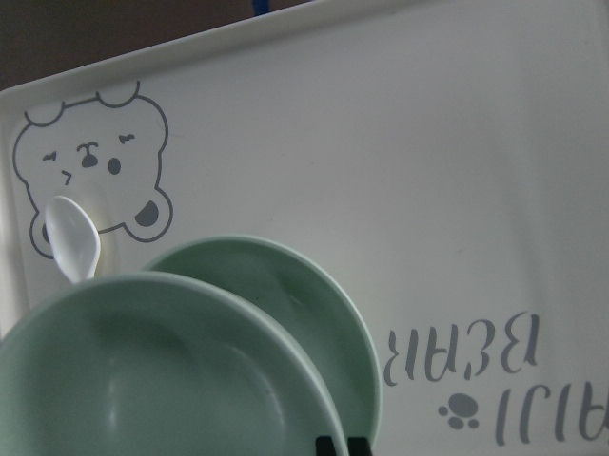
For this image, is the camera closer to the point at 399,195 or not, when compared with the point at 272,361? Write 1 for yes and 0 for no.
Answer:
0
What depth does the camera see the point at 261,289 at (centimeters)? Leave out the unit.
Answer:
24.5
Please estimate how far the point at 490,166 lies from the point at 272,361. Give it in centimeters. Leave out the unit.
Answer:
14.7
Tell me how far it is between the point at 399,195 and the point at 261,289. Give it in centimeters. Leave out the unit.
Answer:
9.2
